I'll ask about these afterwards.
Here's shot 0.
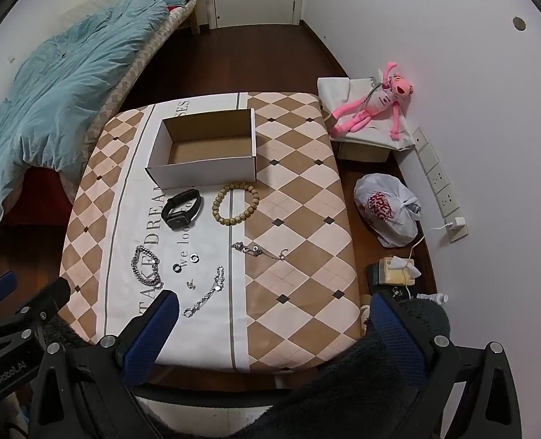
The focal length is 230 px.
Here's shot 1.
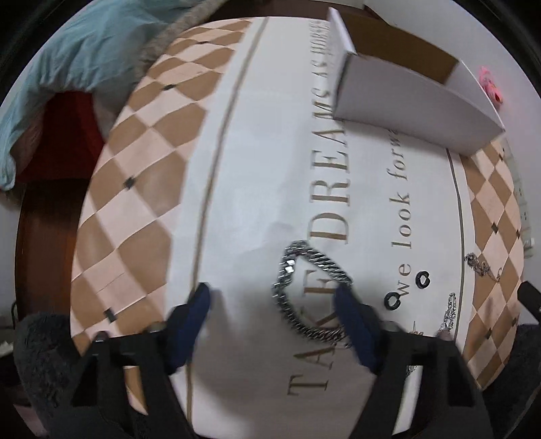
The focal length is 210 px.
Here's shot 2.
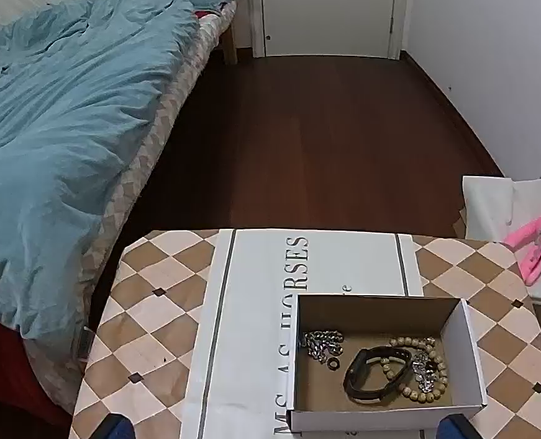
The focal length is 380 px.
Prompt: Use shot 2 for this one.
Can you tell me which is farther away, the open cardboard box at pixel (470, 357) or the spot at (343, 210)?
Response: The spot at (343, 210).

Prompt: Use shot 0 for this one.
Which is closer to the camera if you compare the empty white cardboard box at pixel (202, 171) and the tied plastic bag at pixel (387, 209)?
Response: The empty white cardboard box.

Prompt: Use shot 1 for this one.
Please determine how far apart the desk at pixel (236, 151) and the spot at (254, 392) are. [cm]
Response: 18.1 cm.

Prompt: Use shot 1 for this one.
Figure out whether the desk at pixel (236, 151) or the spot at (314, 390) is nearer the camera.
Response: The spot at (314, 390).

